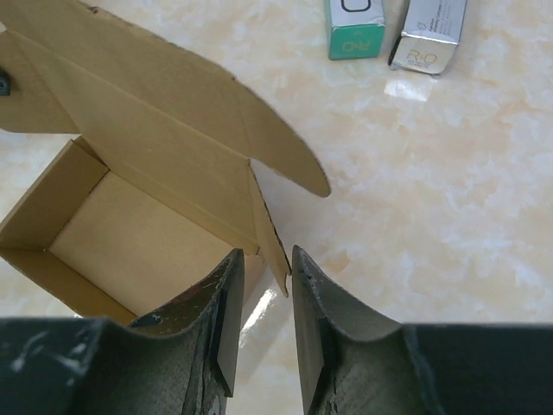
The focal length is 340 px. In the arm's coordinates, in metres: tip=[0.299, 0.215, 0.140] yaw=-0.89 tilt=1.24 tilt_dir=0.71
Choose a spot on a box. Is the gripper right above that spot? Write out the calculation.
Box: pixel (356, 23)
Going straight down, the gripper lands at: (282, 292)
Gap right in the picture ≈ 0.068 m
Gap up in the picture ≈ 0.220 m
Picture right, in the arm's axes = (cos(yaw), sin(yaw)) = (cos(-0.89), sin(-0.89)) = (0.629, -0.777)
Picture up, in the arm's axes = (-sin(yaw), cos(yaw)) = (0.777, 0.629)
Move = gap right × picture right + gap up × picture up = 0.068 × (0.629, -0.777) + 0.220 × (0.777, 0.629) = (0.214, 0.086) m
Target = tip + move = (0.299, 0.215) + (0.214, 0.086) = (0.513, 0.301) m
Distance to move = √(0.214² + 0.086²) = 0.231 m
Lined up (within 0.02 m)? 0.231 ≥ 0.02, so no
